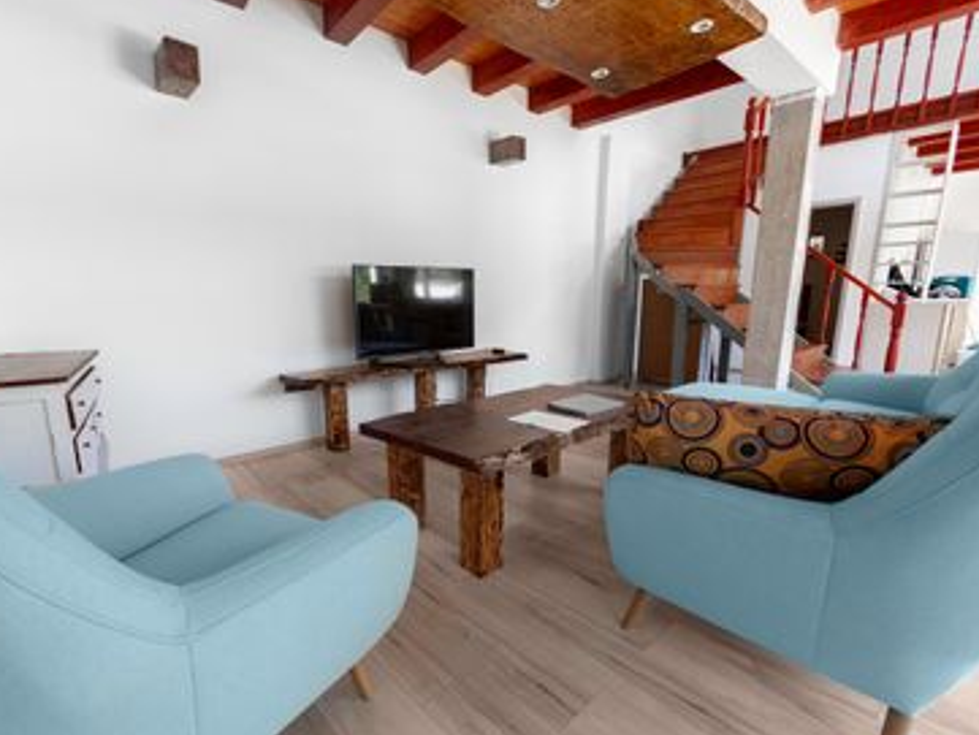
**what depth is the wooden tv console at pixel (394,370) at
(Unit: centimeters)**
Approx. 276.7 centimeters.

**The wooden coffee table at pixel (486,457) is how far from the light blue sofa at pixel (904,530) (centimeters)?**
Approx. 88.6 centimeters.

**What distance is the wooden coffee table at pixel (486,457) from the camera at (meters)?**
Approx. 1.575 meters.

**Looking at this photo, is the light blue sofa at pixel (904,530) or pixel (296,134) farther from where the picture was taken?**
Pixel (296,134).

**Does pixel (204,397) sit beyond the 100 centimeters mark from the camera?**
Yes.

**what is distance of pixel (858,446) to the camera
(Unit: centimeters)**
Approx. 115.2 centimeters.

